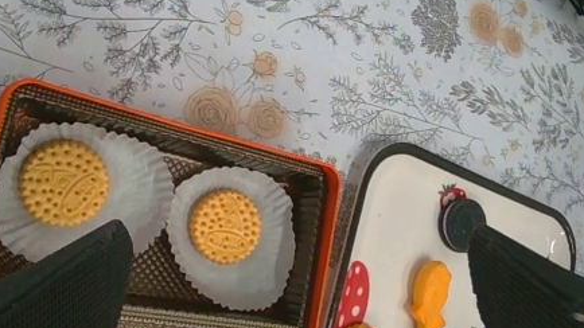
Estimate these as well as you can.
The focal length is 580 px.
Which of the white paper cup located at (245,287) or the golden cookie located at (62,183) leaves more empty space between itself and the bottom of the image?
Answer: The golden cookie
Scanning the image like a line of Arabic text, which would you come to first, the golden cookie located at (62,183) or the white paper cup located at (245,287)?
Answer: The white paper cup
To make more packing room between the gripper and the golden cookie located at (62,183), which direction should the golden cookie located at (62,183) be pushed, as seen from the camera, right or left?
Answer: Left
